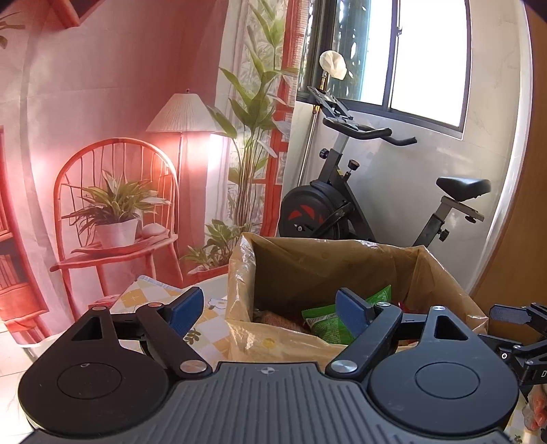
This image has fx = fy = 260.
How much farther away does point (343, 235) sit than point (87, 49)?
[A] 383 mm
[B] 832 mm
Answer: [B]
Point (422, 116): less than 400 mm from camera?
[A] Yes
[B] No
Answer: [B]
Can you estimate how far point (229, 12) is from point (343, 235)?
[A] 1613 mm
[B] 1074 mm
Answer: [B]
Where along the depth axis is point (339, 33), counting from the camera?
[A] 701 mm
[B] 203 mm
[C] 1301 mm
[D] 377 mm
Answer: [C]
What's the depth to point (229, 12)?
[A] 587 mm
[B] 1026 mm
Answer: [A]
